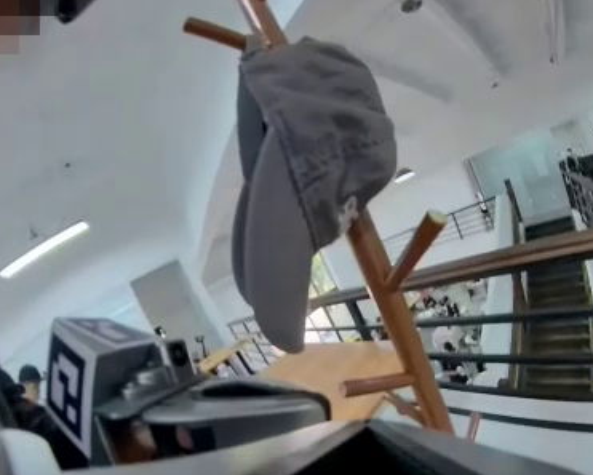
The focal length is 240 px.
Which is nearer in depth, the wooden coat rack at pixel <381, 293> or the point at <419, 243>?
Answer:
the point at <419, 243>
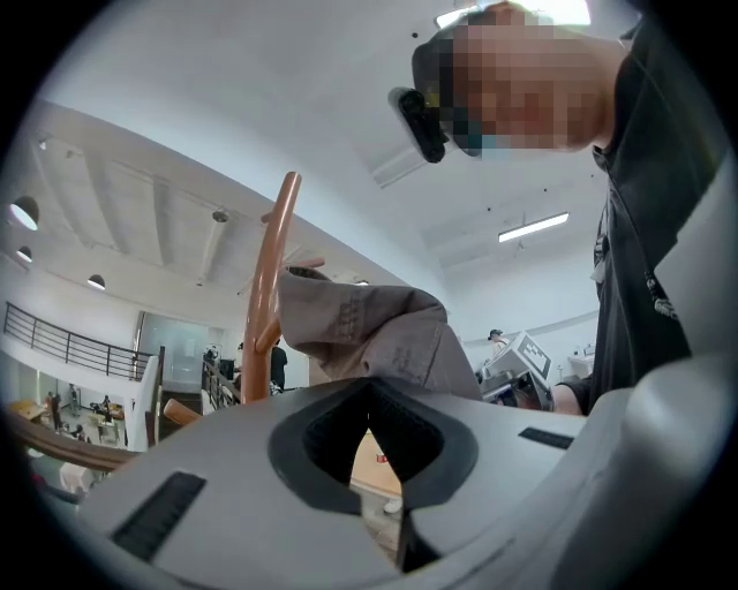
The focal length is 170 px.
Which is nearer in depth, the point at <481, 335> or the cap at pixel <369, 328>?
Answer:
the cap at pixel <369, 328>
